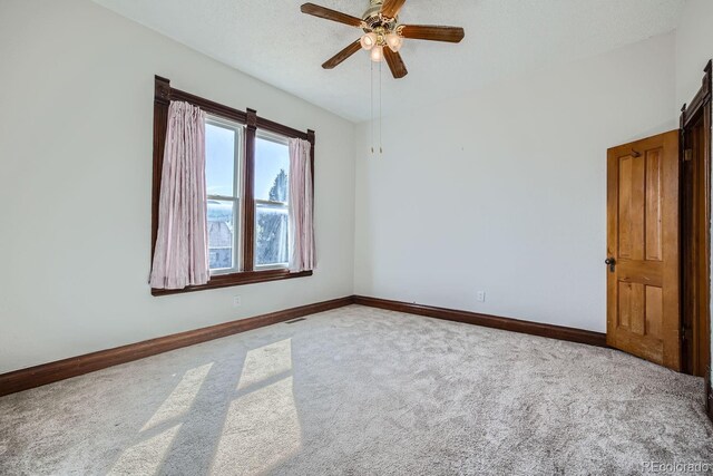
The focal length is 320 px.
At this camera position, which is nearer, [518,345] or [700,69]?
[700,69]

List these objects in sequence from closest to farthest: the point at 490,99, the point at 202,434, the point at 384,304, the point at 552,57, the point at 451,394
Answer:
1. the point at 202,434
2. the point at 451,394
3. the point at 552,57
4. the point at 490,99
5. the point at 384,304

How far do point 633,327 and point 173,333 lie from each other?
438cm

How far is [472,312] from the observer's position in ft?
13.5

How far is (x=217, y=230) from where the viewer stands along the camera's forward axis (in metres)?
3.62

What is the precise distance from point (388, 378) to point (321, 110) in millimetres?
3909

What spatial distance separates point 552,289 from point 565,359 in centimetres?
92

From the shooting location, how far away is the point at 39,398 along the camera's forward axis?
216 cm

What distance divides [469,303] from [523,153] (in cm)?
196

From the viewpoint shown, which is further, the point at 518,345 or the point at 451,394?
the point at 518,345

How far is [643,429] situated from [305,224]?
3723 mm

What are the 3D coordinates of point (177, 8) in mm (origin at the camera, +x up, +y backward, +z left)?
(1962, -2721, 1529)

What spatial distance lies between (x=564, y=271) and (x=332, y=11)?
337 centimetres

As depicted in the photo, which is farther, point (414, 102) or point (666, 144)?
point (414, 102)

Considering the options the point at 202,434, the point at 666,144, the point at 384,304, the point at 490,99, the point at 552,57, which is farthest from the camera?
the point at 384,304

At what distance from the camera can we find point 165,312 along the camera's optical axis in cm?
312

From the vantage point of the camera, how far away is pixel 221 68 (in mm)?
3564

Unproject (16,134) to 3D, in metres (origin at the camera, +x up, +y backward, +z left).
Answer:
(0.75, -2.30, 2.46)

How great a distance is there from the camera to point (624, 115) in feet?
10.4

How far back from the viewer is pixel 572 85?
11.4ft

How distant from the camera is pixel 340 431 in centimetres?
178

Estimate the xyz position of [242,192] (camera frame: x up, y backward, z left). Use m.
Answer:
(0.54, -3.78, 1.36)

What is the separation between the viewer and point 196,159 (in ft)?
10.6
